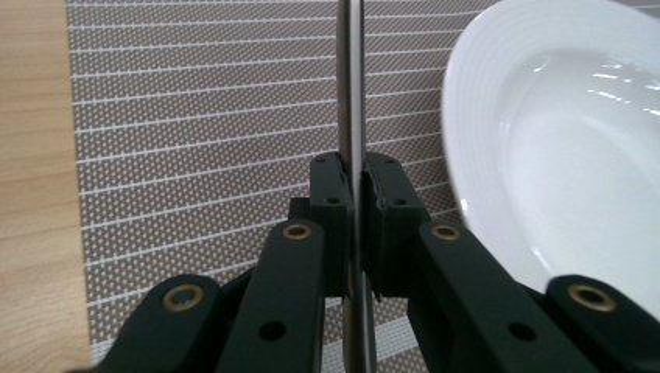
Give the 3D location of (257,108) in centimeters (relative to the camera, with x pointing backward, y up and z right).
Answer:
(-14.7, 3.4, -3.2)

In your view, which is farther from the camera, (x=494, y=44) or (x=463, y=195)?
(x=494, y=44)

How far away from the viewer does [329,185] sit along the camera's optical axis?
8.6 centimetres

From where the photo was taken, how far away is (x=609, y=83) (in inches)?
7.17

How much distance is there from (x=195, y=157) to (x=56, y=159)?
0.047 meters

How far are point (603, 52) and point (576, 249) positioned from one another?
4.20 inches

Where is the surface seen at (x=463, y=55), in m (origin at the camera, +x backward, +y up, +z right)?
(-0.137, 0.054, 0.054)

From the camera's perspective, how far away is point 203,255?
120 mm

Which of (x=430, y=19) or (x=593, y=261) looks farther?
(x=430, y=19)

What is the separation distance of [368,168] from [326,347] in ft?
0.212

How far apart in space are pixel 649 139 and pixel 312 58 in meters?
0.190

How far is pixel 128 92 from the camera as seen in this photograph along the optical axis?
136 millimetres

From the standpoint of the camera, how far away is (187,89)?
14.3 centimetres

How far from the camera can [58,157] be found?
121mm

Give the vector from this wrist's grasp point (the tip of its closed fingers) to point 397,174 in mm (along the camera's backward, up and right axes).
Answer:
(16, -1, 14)

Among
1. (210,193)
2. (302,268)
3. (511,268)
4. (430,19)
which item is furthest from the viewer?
(430,19)

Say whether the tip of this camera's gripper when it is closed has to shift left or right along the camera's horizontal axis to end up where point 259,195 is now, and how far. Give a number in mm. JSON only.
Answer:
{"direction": "left", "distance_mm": 33}

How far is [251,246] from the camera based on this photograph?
125 mm

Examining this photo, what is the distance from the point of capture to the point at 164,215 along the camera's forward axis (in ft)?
0.400

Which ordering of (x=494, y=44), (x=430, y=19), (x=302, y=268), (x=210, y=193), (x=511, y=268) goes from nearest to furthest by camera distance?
1. (x=302, y=268)
2. (x=511, y=268)
3. (x=210, y=193)
4. (x=494, y=44)
5. (x=430, y=19)

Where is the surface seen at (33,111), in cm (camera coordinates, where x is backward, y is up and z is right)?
(-12.6, 2.8, -11.1)

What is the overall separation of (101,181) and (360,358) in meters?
0.107

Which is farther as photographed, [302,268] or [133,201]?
[133,201]

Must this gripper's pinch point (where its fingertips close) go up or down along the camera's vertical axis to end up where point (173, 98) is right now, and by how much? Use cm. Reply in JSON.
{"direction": "up", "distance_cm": 3.2}

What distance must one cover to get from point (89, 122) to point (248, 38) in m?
0.077

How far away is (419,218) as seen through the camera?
78 mm

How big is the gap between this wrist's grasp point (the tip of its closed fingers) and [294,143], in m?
0.044
